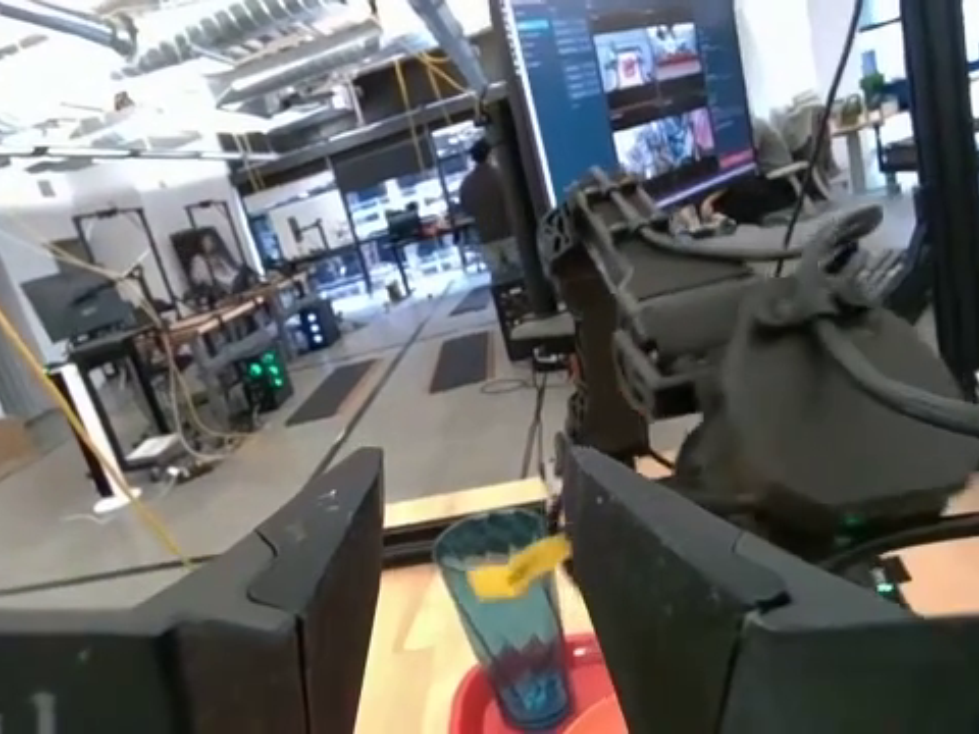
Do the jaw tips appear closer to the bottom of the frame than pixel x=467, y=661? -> no
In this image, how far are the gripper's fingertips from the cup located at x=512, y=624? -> 42.5 cm
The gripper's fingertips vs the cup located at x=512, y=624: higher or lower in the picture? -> higher
